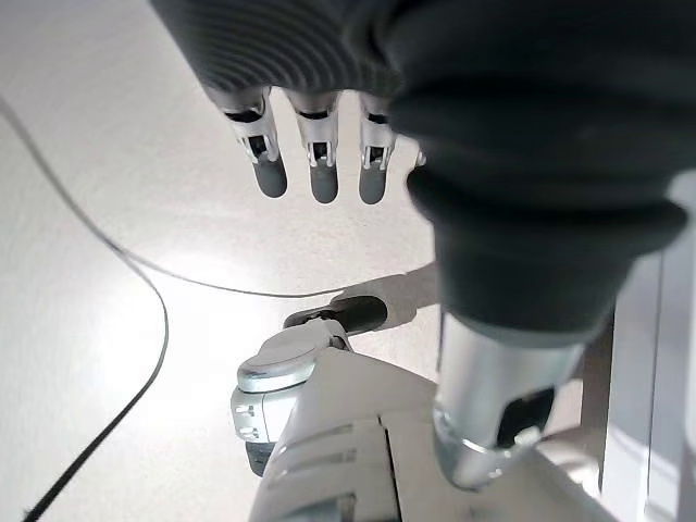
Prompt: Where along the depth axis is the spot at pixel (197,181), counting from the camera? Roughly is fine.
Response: 677 mm

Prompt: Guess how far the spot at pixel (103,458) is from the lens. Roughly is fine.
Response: 633 mm

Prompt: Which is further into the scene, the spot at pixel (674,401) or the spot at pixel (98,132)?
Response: the spot at pixel (98,132)

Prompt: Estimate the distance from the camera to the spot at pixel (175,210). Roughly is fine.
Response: 670 mm

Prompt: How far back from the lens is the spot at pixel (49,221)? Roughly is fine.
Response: 644 mm

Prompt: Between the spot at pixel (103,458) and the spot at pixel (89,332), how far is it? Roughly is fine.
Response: 241 mm

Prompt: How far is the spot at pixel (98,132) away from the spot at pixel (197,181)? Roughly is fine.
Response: 211 mm

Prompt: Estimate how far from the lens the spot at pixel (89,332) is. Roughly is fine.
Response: 638 mm

